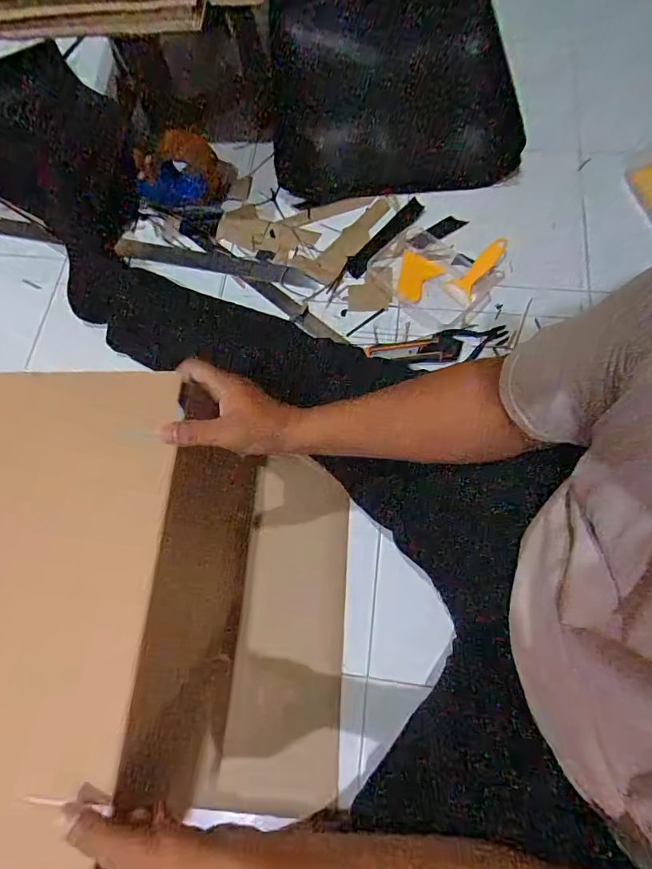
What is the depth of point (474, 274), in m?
0.719
